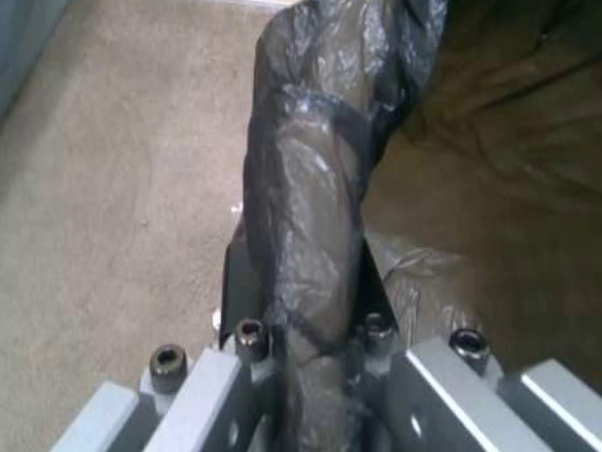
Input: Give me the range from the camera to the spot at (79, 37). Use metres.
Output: About 0.749 m
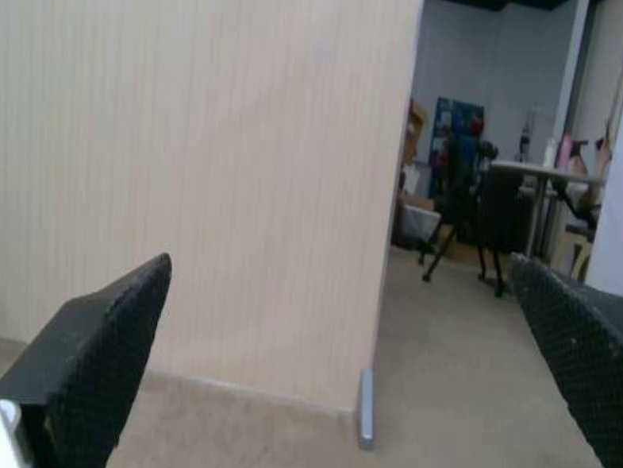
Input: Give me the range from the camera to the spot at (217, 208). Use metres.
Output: About 0.967 m
